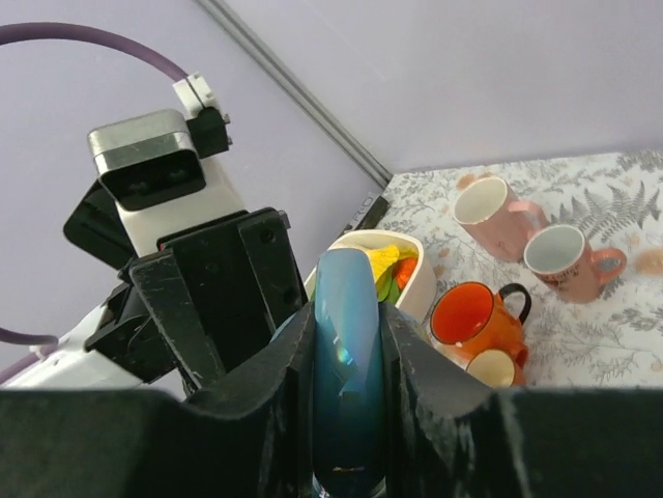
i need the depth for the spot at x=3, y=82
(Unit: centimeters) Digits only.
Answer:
72.3
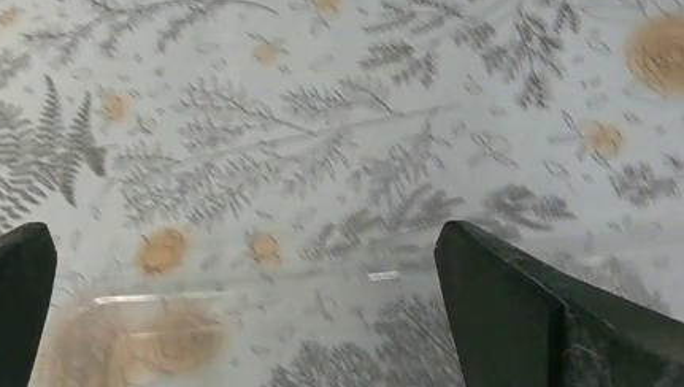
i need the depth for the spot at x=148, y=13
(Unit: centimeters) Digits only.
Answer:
34.5
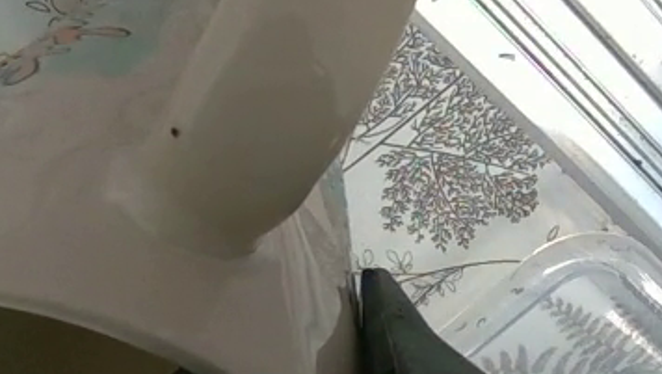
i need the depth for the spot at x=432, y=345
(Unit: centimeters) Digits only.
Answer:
10.4
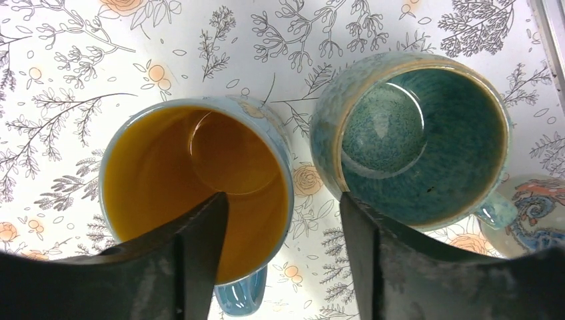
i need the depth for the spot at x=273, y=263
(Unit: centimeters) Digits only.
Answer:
26.1
